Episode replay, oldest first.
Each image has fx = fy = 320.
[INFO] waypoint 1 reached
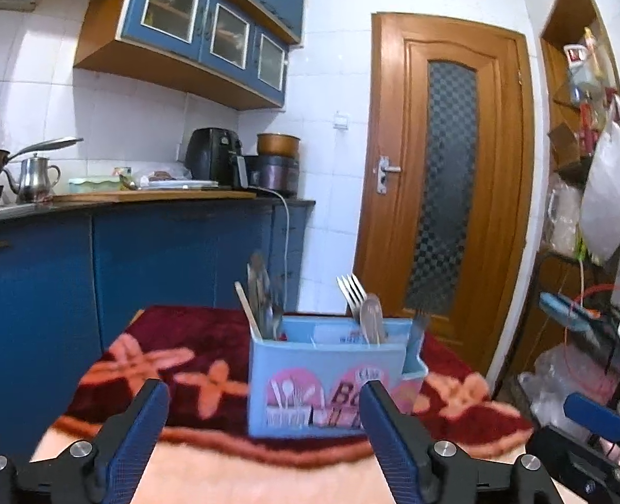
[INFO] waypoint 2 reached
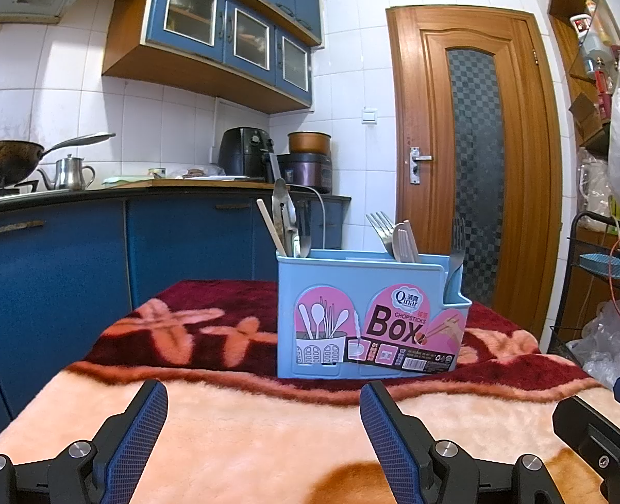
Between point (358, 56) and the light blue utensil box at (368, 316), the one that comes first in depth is the light blue utensil box at (368, 316).
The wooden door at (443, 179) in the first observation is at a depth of 141 cm.
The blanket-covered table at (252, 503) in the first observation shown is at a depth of 19 cm.
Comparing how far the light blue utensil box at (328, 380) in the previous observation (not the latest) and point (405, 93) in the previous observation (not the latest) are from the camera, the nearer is the light blue utensil box at (328, 380) in the previous observation (not the latest).
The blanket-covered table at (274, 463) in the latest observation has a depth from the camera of 16 cm.
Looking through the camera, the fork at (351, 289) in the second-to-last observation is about 35 cm away.
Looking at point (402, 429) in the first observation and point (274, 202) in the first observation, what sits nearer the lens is point (402, 429) in the first observation.
